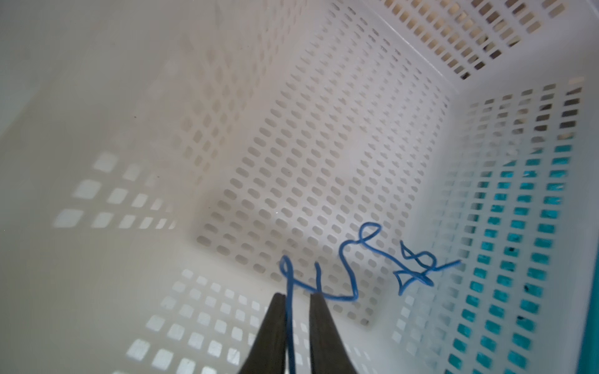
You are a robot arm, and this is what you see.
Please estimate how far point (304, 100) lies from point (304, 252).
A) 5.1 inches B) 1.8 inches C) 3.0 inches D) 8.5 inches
A) 5.1 inches
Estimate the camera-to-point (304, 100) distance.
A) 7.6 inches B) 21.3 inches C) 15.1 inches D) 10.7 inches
A) 7.6 inches
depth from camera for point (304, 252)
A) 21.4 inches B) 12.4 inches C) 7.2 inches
C) 7.2 inches
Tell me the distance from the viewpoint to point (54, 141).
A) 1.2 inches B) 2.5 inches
B) 2.5 inches
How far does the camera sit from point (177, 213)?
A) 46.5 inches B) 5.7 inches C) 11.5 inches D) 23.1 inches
B) 5.7 inches
